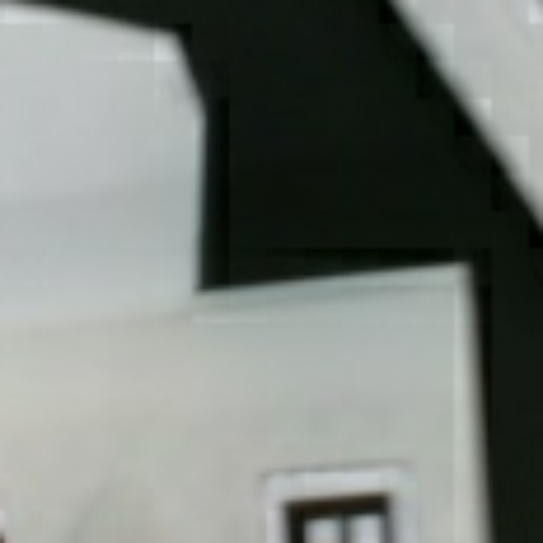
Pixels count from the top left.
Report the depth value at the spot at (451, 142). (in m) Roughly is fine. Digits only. 0.13
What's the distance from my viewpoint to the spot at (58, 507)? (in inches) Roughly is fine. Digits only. 6
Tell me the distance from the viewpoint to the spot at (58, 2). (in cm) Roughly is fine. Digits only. 15
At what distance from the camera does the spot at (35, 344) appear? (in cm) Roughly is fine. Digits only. 15
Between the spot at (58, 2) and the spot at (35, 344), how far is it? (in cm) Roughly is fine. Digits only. 4
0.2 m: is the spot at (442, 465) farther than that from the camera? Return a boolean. False
